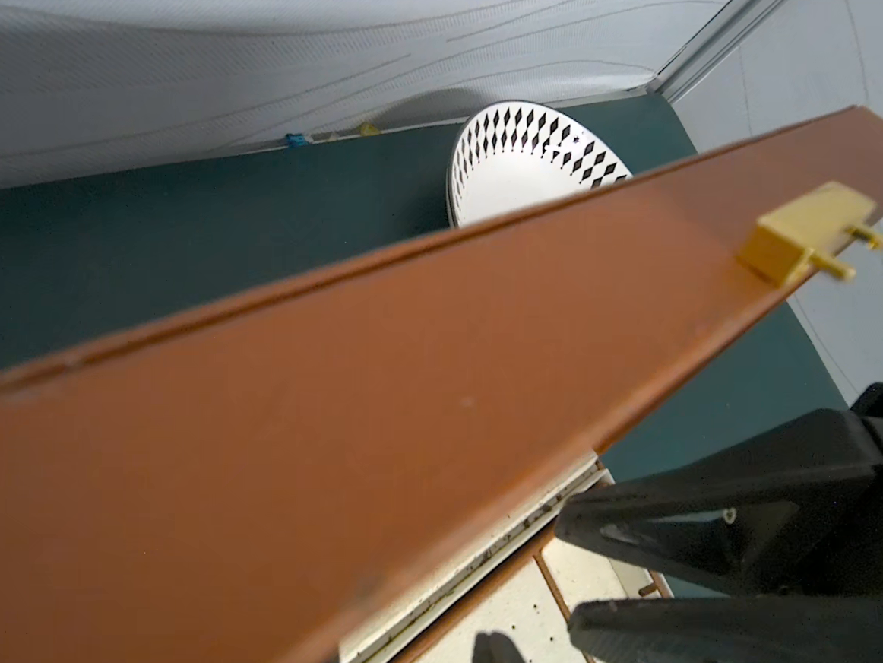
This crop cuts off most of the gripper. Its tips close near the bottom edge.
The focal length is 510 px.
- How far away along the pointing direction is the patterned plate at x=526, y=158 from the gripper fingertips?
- Roughly 357 millimetres
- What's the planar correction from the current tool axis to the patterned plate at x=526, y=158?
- 90 millimetres right; 47 millimetres up
